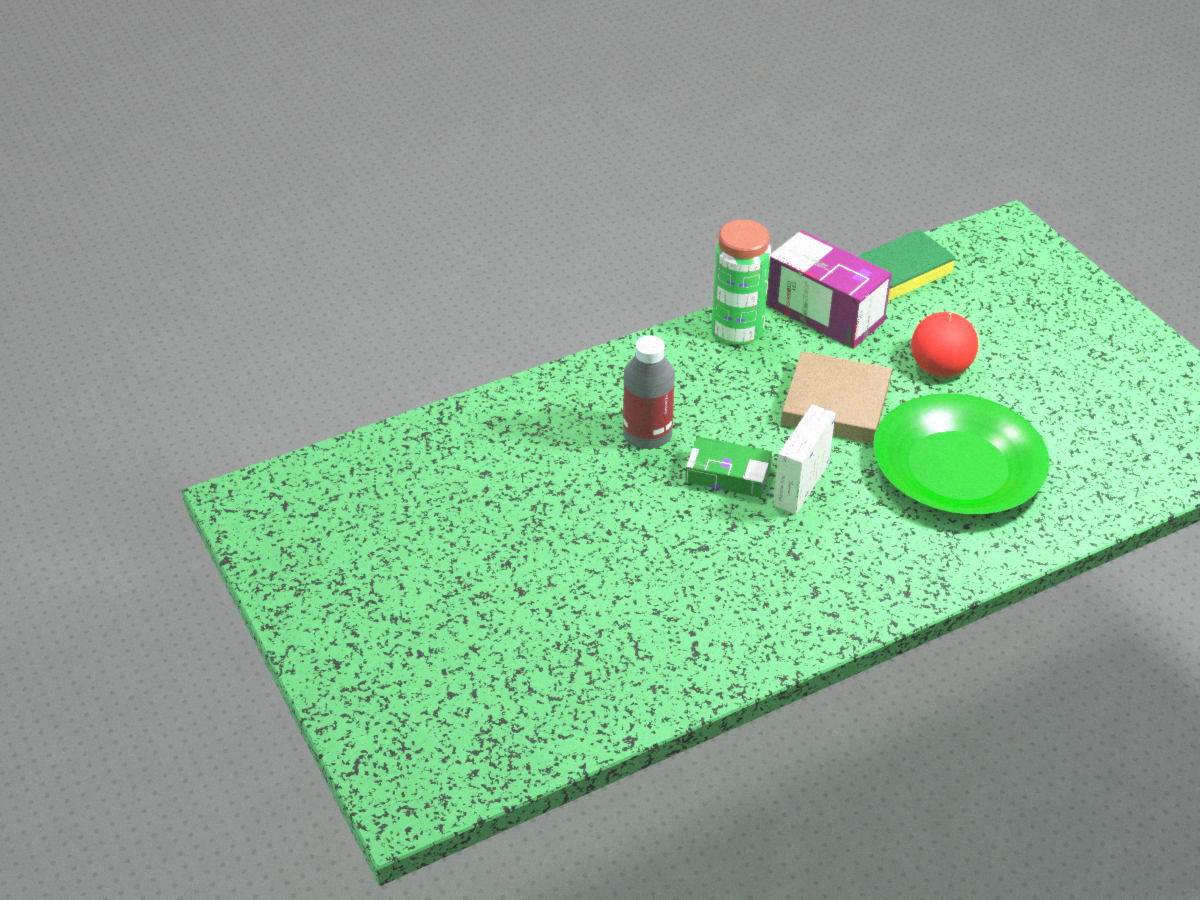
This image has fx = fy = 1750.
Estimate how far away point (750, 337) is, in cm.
202.6
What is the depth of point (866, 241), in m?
3.423
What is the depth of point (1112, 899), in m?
2.364
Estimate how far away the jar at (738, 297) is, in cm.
208.9
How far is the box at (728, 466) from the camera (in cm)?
188.3
